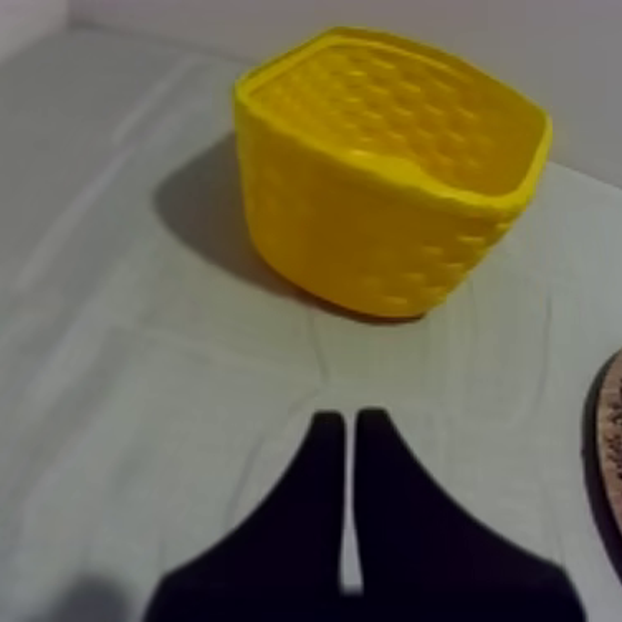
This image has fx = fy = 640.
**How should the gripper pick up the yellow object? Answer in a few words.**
Grip its rim gently.

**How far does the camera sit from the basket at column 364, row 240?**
around 36.1 centimetres

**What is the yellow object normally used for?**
It is normally used for holding or carrying small items.

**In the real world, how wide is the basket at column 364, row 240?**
around 18.2 centimetres

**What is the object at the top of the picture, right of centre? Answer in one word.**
Basket

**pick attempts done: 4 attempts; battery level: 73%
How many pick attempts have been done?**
4 pick attempts have been done.

